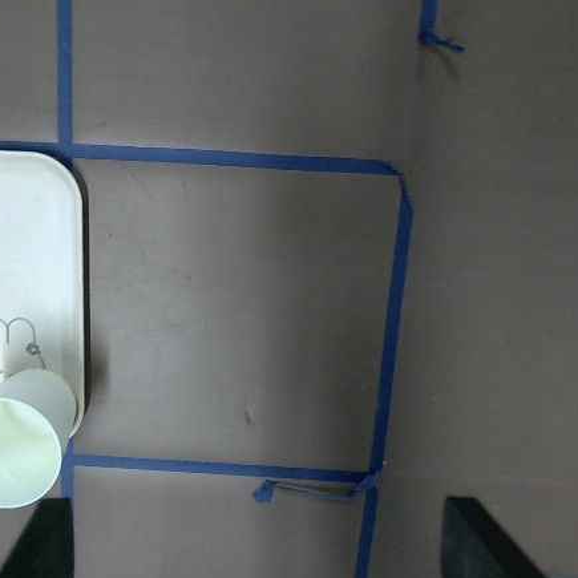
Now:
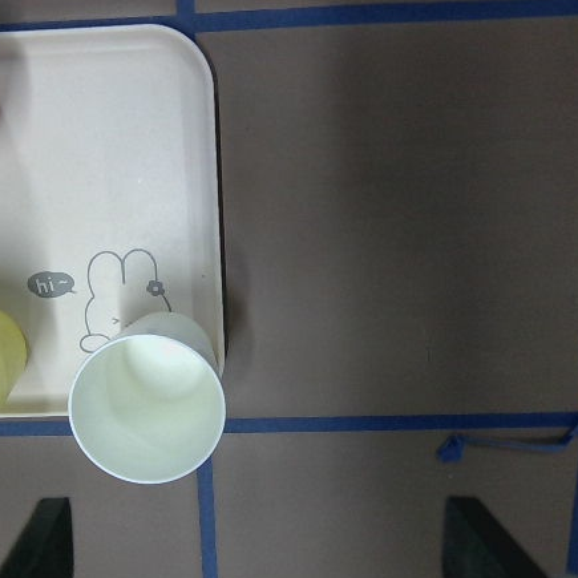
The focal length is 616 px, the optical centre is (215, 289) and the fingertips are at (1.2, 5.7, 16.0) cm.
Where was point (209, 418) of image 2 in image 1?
[55, 460]
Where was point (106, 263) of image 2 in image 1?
out of view
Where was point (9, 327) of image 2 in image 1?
out of view
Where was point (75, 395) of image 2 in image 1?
out of view
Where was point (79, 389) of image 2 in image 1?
out of view
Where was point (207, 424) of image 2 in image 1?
[53, 466]
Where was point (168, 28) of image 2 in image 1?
[47, 156]
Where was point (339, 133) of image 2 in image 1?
[183, 244]
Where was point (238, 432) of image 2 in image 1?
[96, 466]
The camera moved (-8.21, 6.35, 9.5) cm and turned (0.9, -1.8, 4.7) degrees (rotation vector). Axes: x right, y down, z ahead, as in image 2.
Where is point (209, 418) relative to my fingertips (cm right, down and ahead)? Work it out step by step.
Same point in image 1: (55, 460)
Lens distortion: small
With the camera's turn undone = (55, 460) rotated by (-0.9, 1.8, -4.7) degrees = (90, 481)
Parallax in x = 90 - 209 = -119 px
Pixels from centre = 90 - 215 = -125 px
Depth = (focal length · move right - pixels from centre · move ahead) / parallax = (616 · (-8.21) - (-125) · 9.5) / (-119) = (-5057.36 - (-1187.5)) / (-119) = -3869.86 / (-119) = 32.5 cm
Right of the camera = (x - centre x) · depth / focal length = (209 - 215) · 32.5 / 616 = -0.3 cm
Down from the camera = (y - centre y) · depth / focal length = (418 - 289) · 32.5 / 616 = 6.8 cm
Offset = (right, down, depth) - fingertips = (-0.3, 6.8, 32.5) - (1.2, 5.7, 16.0) = (-1.5, 1.1, 16.5) cm
Between the fingers? no
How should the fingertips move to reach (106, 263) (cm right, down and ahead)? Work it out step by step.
Same point in image 1: out of view, so can't triangulate
Depth ≈ 36.8 cm
Right of the camera = (x - centre x) · depth / focal length = (106 - 215) · 36.8 / 616 = -6.5 cm
Down from the camera = (y - centre y) · depth / focal length = (263 - 289) · 36.8 / 616 = -1.6 cm
Offset = (right, down, depth) - fingertips = (-6.5, -1.6, 36.8) - (1.2, 5.7, 16.0) = (-7.7, -7.3, 20.8) cm
Between the fingers? no
